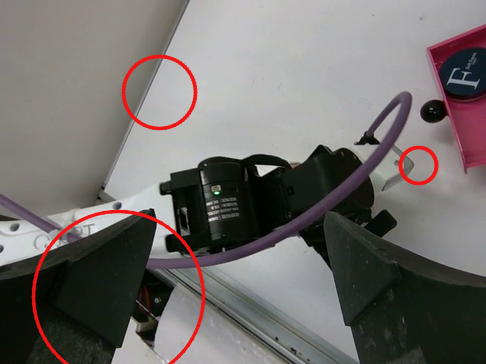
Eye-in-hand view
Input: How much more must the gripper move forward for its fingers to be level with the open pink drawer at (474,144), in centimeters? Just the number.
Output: 19.0
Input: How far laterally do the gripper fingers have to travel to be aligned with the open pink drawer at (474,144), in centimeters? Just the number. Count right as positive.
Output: +28.5
